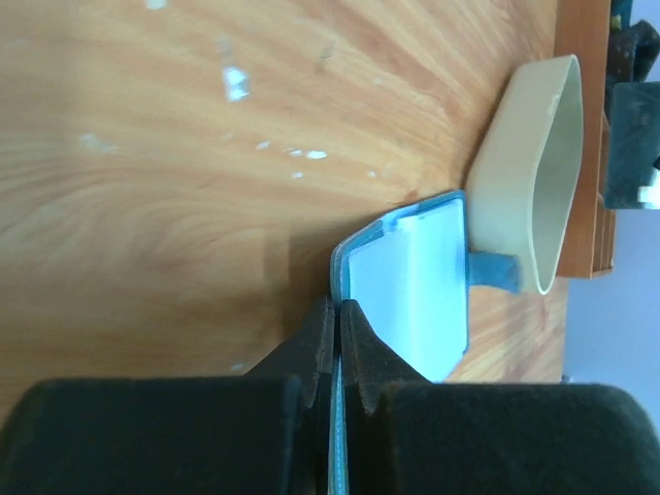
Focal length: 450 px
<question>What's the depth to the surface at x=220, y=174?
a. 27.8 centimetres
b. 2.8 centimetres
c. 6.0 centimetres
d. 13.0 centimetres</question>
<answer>d.</answer>
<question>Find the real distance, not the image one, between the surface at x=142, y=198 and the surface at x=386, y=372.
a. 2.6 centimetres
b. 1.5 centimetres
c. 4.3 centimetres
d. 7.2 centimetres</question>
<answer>d.</answer>
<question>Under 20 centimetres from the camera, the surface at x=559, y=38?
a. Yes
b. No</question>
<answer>b.</answer>
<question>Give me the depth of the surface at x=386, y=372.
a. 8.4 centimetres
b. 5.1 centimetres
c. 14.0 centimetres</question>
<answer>a.</answer>
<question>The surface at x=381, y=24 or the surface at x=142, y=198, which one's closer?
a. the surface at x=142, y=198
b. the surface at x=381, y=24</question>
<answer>a.</answer>
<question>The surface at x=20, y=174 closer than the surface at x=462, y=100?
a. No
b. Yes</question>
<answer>b.</answer>
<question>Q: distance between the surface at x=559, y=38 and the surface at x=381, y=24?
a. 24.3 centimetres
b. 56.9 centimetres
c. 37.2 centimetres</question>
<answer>c.</answer>
